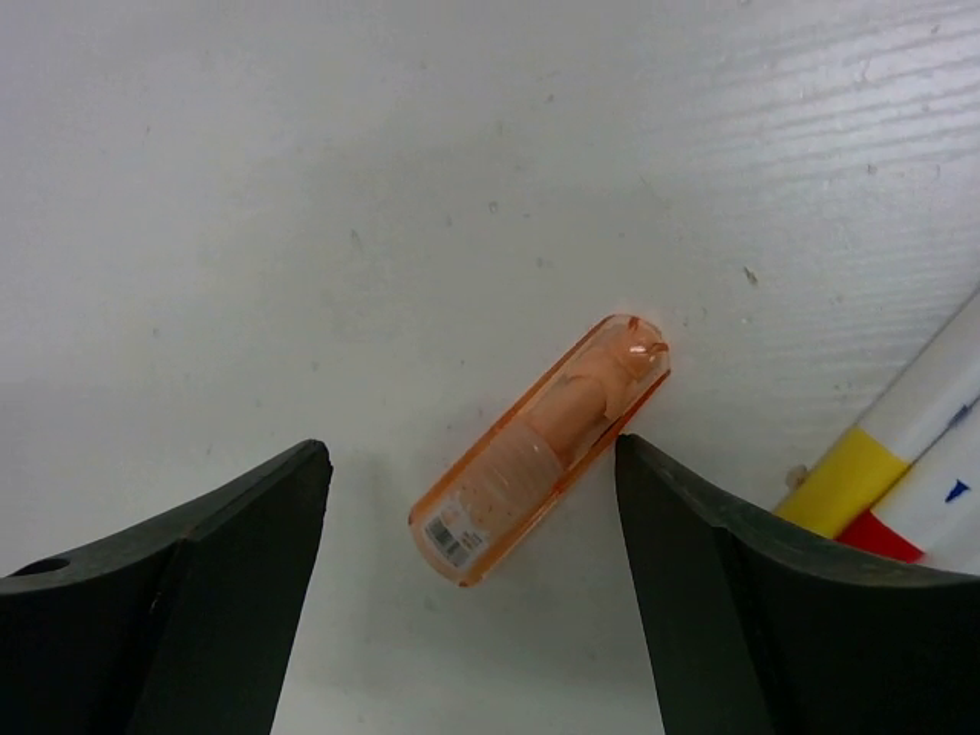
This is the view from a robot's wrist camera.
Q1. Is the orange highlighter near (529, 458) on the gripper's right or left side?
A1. right

